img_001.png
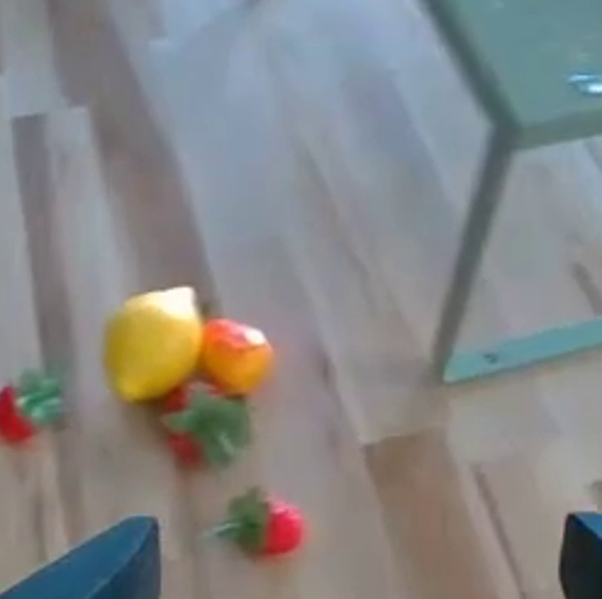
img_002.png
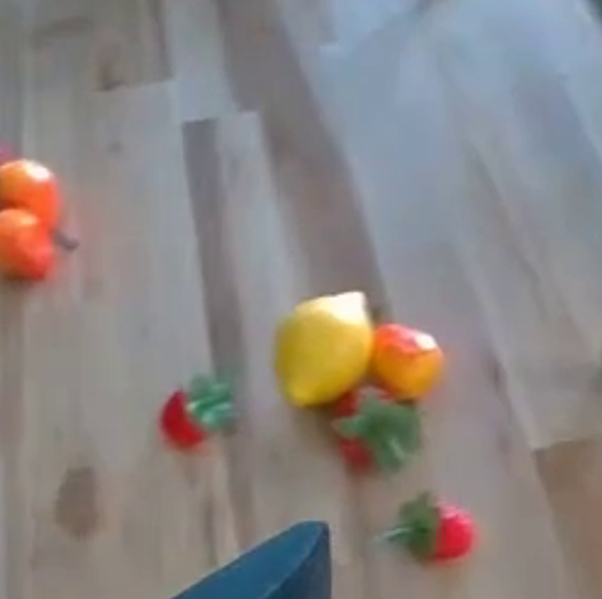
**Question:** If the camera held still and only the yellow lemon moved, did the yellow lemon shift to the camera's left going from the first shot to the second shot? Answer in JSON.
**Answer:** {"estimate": "no"}

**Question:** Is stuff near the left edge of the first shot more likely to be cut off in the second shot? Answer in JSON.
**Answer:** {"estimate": "no"}

